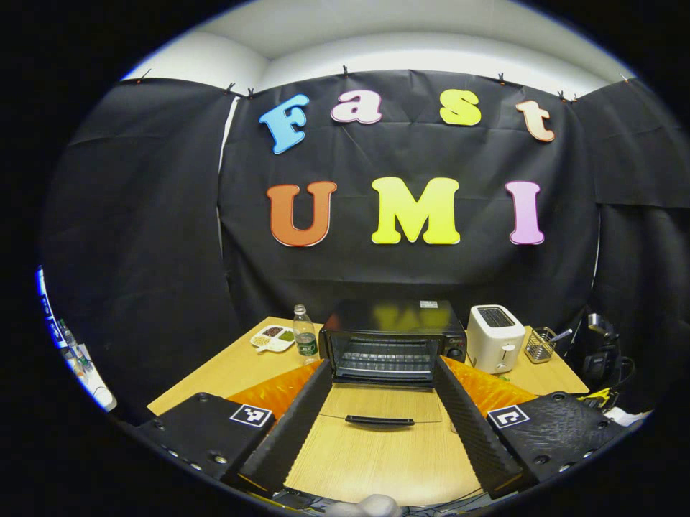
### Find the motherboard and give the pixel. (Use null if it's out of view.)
null

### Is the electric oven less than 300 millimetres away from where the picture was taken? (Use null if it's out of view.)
No.

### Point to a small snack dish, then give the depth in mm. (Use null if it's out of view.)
x=274, y=337, 725 millimetres

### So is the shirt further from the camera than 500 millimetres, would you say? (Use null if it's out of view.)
null

